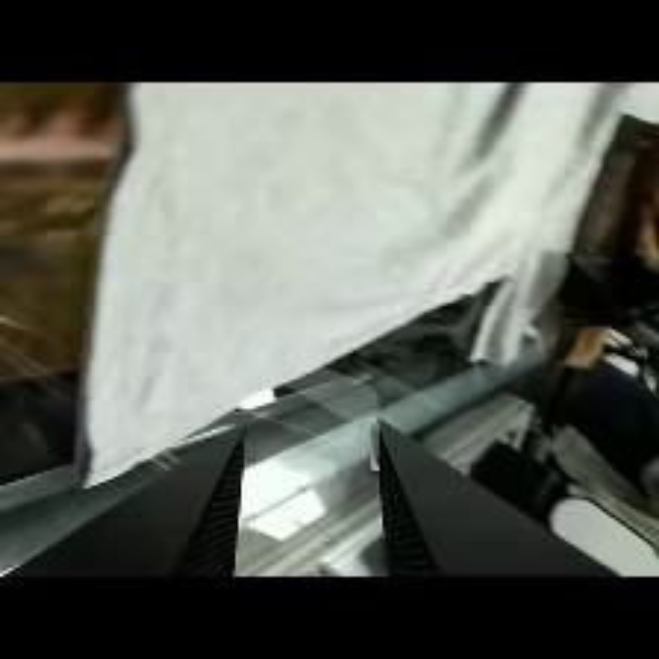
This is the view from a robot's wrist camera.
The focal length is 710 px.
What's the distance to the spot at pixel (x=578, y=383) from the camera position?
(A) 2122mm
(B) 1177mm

B

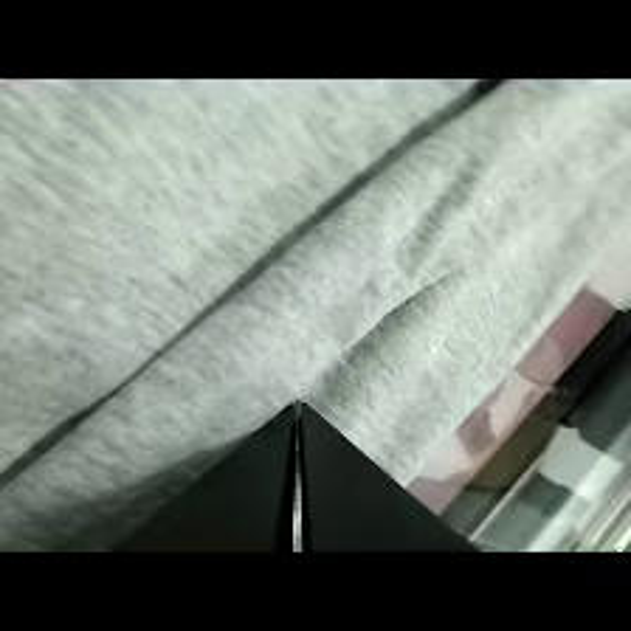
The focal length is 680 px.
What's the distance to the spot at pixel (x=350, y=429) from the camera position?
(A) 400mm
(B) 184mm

B

